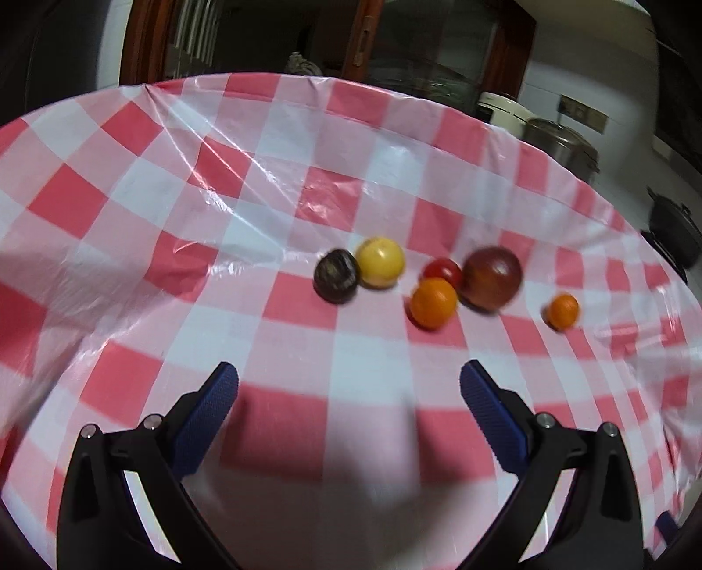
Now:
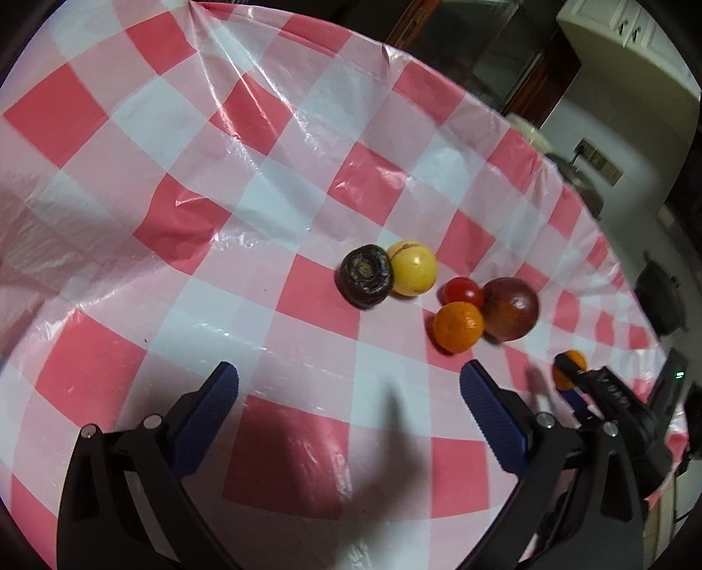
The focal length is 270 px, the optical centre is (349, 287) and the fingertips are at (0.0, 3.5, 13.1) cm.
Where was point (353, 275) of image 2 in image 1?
[324, 278]
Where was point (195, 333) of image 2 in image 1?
[199, 344]
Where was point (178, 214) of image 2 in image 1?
[176, 258]
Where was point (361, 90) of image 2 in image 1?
[301, 121]
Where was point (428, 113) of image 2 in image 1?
[364, 122]
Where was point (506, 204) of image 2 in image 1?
[465, 180]
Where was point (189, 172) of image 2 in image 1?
[179, 225]
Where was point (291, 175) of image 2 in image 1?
[262, 209]
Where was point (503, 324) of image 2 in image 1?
[486, 292]
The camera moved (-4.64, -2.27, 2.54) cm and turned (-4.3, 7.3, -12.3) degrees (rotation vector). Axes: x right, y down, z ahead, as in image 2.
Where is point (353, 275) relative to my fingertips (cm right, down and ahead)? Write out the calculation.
Match in image 1: (324, 278)
Lens distortion: small
Without the rotation = (324, 278) rotated by (4.3, -7.3, 12.3) degrees = (293, 248)
Parallax in x = 293 - 353 = -60 px
Pixels from centre = 293 - 349 = -56 px
Depth = (focal length * move right - pixels from centre * move ahead) / parallax = (270 * (-4.64) - (-56) * 2.54) / (-60) = (-1252.8 - (-142.24)) / (-60) = -1110.56 / (-60) = 18.5 cm
Right of the camera = (x - centre x) * depth / focal length = (353 - 349) * 18.5 / 270 = 0.3 cm
Down from the camera = (y - centre y) * depth / focal length = (275 - 287) * 18.5 / 270 = -0.8 cm
From the fingertips = (right, down, depth) - fingertips = (0.3, -0.8, 18.5) - (0.0, 3.5, 13.1) = (0.3, -4.3, 5.4) cm
Between the fingers? no
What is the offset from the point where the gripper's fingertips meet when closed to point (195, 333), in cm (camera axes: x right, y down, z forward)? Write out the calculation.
Match in image 1: (199, 344)
Lens distortion: too large to triangulate
Depth ~ 12.7 cm
Right of the camera ~ -8.3 cm
Down from the camera ~ 2.5 cm
From the fingertips = (right, down, depth) - fingertips = (-8.3, 2.5, 12.7) - (0.0, 3.5, 13.1) = (-8.3, -1.0, -0.4) cm
Between the fingers? no
